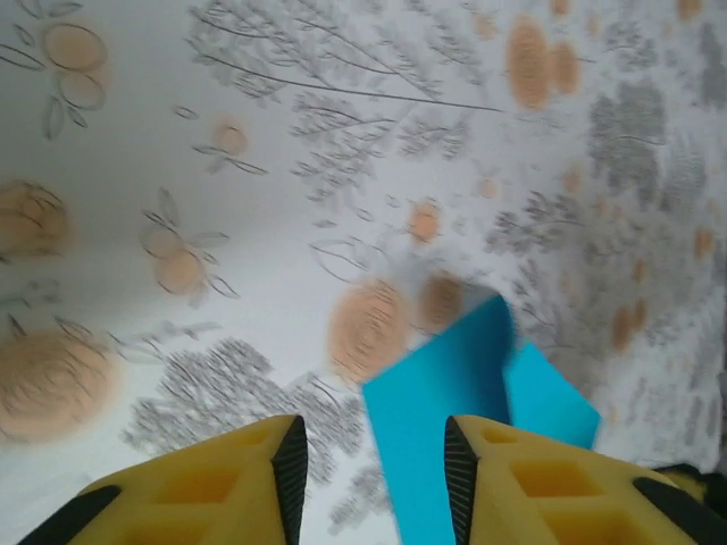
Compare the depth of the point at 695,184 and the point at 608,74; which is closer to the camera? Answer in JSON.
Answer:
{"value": "point at 608,74"}
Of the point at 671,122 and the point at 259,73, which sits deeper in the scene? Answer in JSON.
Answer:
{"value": "point at 671,122"}
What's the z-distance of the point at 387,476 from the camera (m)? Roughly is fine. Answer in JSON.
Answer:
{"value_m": 0.19}
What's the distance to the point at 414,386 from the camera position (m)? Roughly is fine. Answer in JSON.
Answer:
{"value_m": 0.19}
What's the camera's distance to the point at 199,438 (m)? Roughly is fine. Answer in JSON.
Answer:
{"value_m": 0.13}
